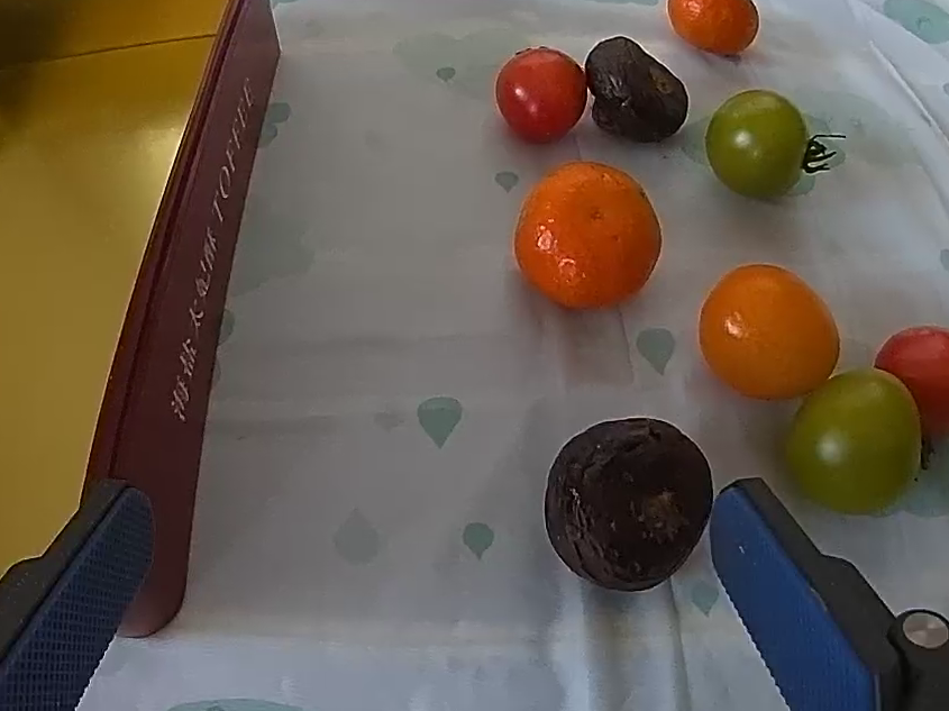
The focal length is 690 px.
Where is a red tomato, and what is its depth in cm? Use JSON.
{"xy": [540, 90], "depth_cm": 21.7}
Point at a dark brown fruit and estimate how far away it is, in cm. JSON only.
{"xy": [628, 495], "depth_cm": 13.9}
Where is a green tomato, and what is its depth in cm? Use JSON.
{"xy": [852, 435], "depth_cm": 13.9}
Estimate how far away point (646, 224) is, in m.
0.18
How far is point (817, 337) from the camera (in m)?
0.16
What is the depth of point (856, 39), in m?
0.27
